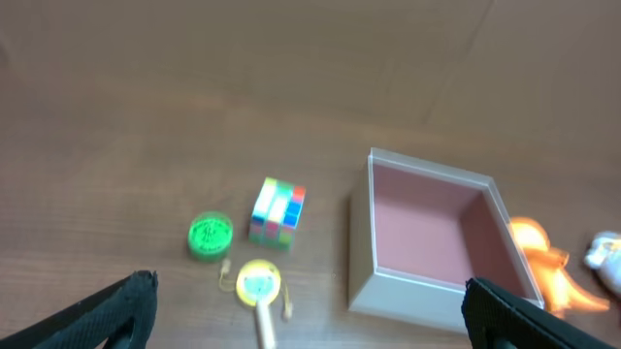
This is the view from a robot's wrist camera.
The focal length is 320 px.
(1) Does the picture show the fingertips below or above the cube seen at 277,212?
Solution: The fingertips appear below the cube seen at 277,212 in the picture.
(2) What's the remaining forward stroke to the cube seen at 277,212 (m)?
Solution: 0.254 m along the approach axis.
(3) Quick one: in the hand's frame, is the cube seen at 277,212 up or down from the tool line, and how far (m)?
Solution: The gripper should go 0.138 m down.
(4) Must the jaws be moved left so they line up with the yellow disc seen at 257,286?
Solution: Yes
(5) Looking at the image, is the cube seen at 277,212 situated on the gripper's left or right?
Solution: Left, as far as I can tell.
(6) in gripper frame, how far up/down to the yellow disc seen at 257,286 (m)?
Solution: Go 0.202 m down.
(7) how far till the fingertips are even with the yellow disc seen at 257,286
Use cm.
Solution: Still 19.8 cm.
